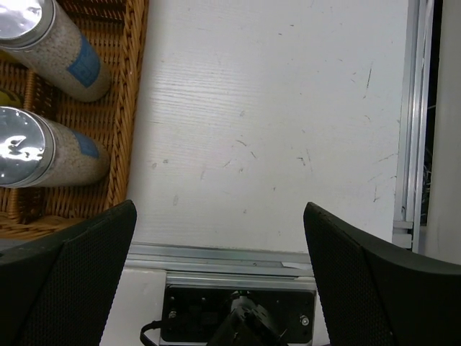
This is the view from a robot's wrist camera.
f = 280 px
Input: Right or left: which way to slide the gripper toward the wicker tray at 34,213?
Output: left
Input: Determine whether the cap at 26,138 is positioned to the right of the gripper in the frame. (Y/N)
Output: N.
